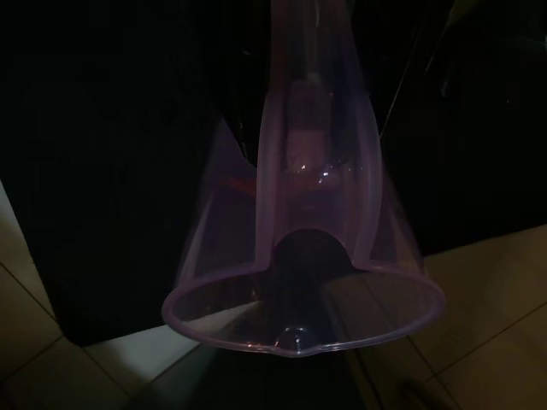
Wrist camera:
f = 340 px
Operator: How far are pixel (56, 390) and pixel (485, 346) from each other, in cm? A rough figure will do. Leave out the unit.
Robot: 110
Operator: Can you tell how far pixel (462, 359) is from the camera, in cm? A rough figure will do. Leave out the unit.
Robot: 85
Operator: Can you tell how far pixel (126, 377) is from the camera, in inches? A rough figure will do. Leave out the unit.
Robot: 34
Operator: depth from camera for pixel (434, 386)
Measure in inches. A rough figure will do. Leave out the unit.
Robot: 33
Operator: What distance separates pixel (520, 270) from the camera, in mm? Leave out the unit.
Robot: 819
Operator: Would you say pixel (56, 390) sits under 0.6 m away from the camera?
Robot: no
